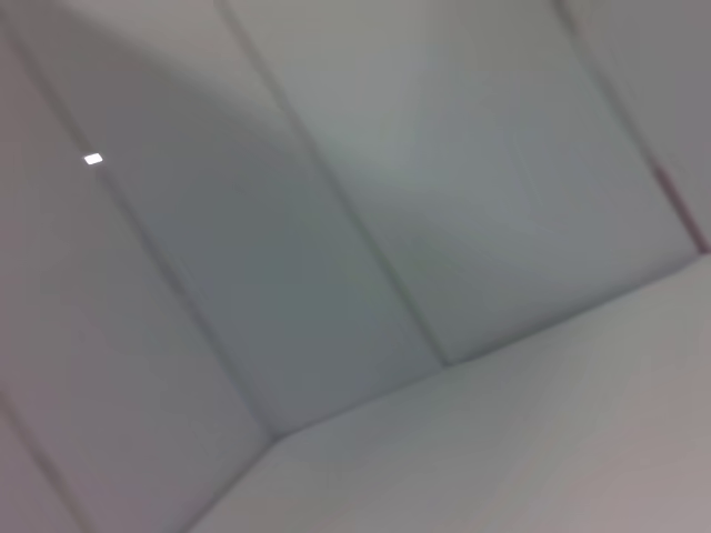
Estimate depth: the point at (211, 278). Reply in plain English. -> Along the camera's viewing axis, the point at (211, 278) is 1.038 metres out.
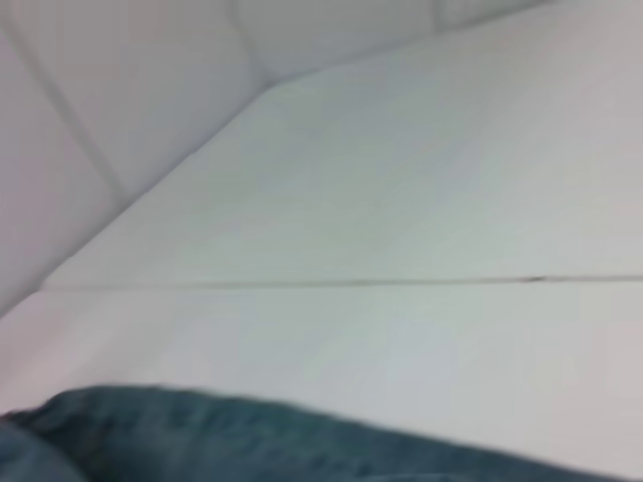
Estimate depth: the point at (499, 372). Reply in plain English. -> Along the camera's viewing axis, the point at (499, 372) is 0.353 metres out.
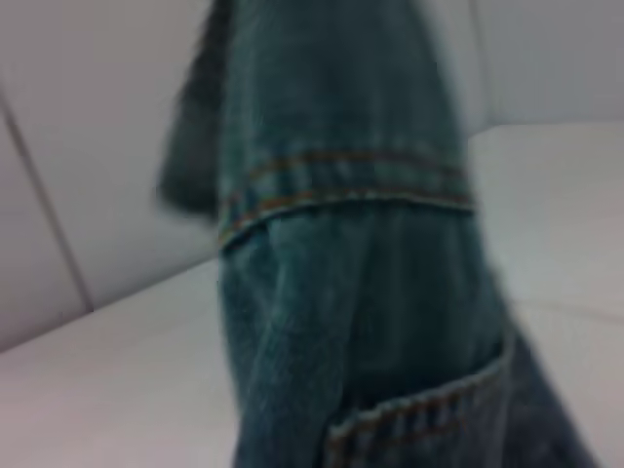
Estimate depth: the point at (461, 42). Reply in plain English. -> Along the camera's viewing axis, the point at (461, 42) is 0.916 metres out.
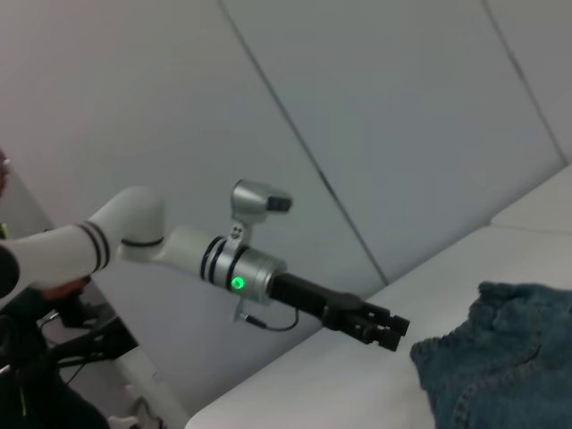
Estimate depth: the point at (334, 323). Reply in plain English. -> Along the camera's viewing axis, the point at (334, 323) is 0.602 metres out.
